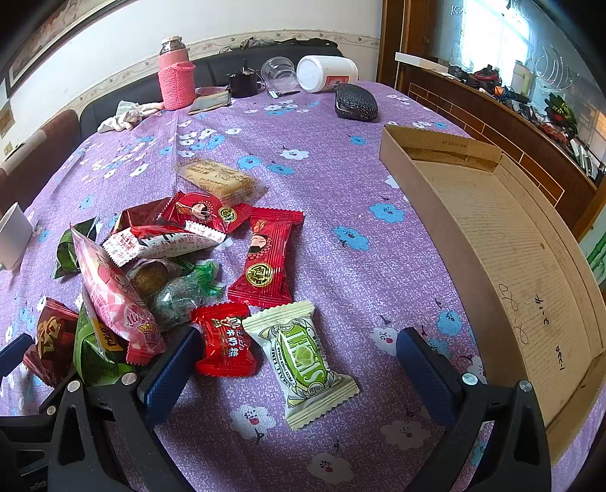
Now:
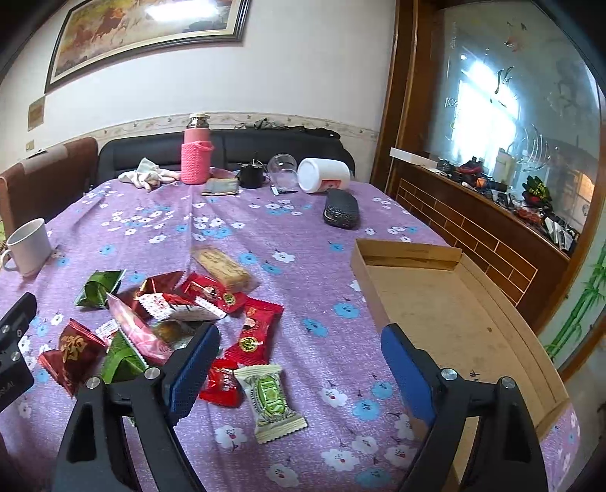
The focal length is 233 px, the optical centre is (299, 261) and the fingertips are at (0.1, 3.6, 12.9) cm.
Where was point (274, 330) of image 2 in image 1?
[295, 248]
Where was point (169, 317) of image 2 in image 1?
[143, 259]
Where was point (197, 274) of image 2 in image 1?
[184, 192]
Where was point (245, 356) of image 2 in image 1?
[258, 293]
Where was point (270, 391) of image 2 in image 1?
[302, 349]
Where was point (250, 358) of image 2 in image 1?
[265, 295]
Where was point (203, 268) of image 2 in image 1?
[192, 184]
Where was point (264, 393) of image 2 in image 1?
[292, 354]
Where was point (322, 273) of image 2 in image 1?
[347, 168]
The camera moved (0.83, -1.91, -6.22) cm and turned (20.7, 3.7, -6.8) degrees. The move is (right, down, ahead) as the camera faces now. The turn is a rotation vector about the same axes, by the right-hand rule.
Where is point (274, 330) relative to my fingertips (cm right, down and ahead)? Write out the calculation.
Same point in image 1: (295, 248)
Lens distortion: small
Corrected for the turn = (295, 248) rotated by (-20.7, -3.7, 6.8) degrees = (276, 333)
Disparity in y = 333 - 330 = 3 px, too small to triangulate
Estimated depth ~ 20.2 cm
Right of the camera ~ -2.2 cm
Down from the camera ~ 6.2 cm
From the fingertips = (right, down, depth) - fingertips = (-2.2, 6.2, 20.2) - (0.1, 3.6, 12.9) = (-2.3, 2.6, 7.3) cm
Would closing now pinch that exact spot? no
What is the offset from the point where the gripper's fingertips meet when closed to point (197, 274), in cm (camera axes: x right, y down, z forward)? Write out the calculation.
Same point in image 1: (184, 192)
Lens distortion: too large to triangulate
Estimated depth ~ 24.5 cm
Right of the camera ~ -11.4 cm
Down from the camera ~ 1.4 cm
From the fingertips = (right, down, depth) - fingertips = (-11.4, 1.4, 24.5) - (0.1, 3.6, 12.9) = (-11.5, -2.2, 11.6) cm
Would closing now pinch that exact spot? no
